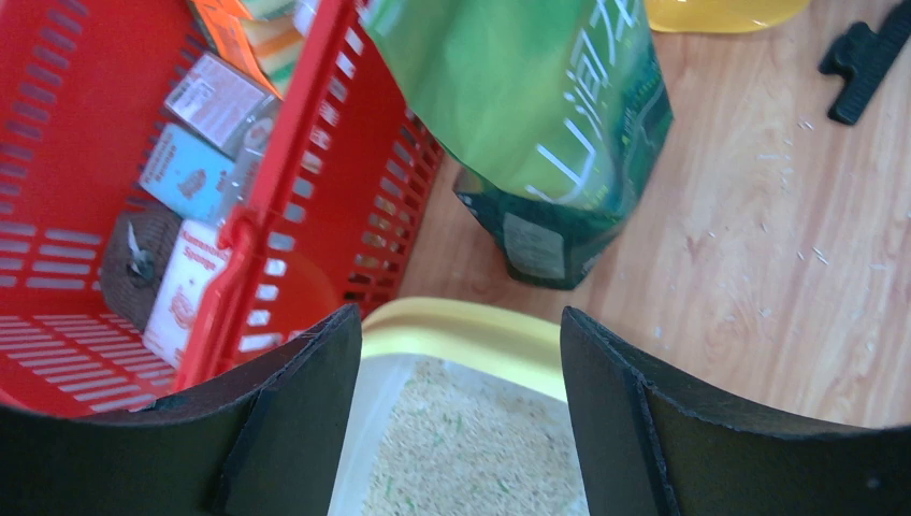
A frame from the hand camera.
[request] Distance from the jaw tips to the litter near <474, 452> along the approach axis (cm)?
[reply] The fingertips would come level with the litter near <474, 452> after a forward move of 4.6 cm.
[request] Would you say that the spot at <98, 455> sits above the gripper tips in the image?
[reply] No.
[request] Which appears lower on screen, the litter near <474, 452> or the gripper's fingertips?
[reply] The litter near <474, 452> is lower in the photo.
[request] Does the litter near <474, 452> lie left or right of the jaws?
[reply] The litter near <474, 452> is positioned to the gripper's right.
